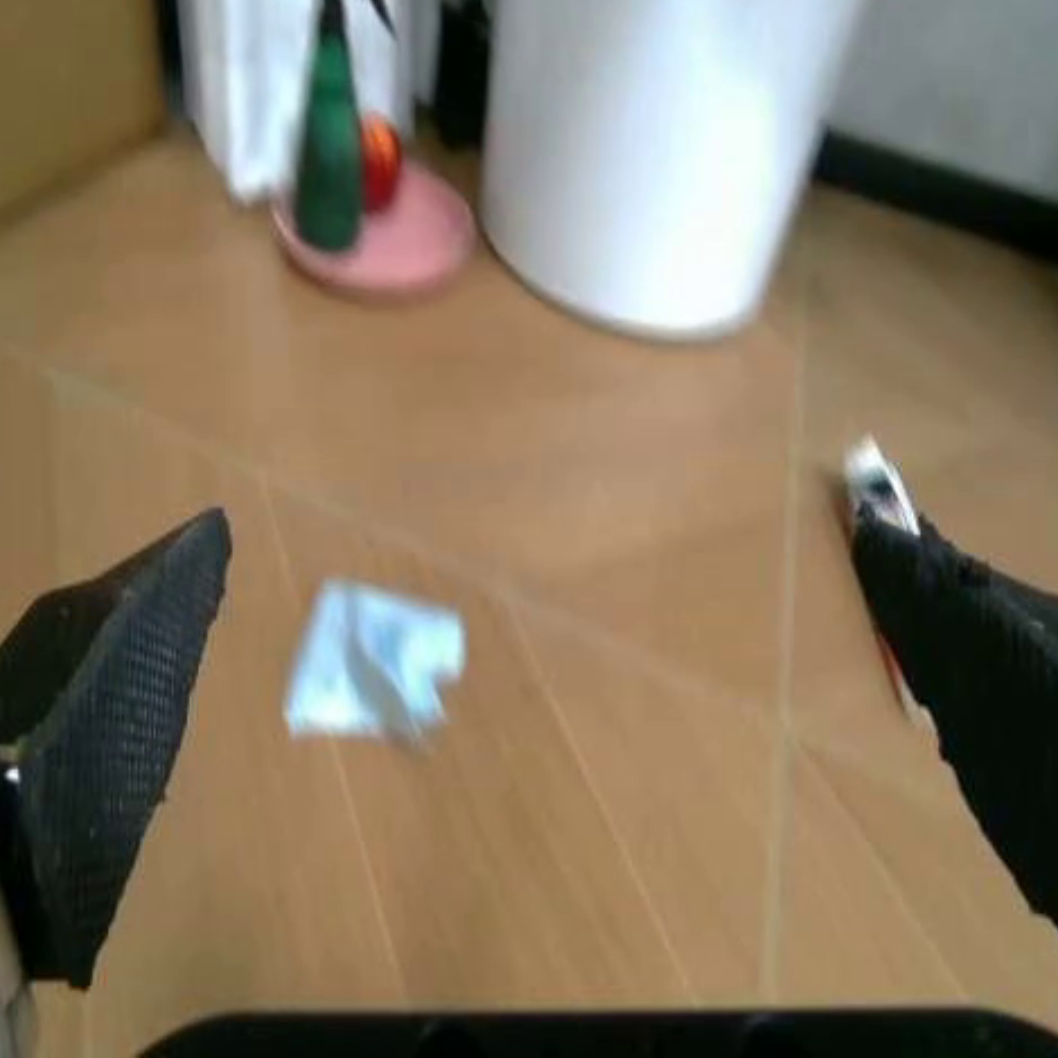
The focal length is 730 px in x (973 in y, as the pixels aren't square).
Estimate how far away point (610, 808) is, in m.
0.43
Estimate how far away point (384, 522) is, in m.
0.55
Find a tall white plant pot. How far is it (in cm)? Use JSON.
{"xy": [657, 100], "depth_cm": 63.5}
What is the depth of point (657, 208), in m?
0.68
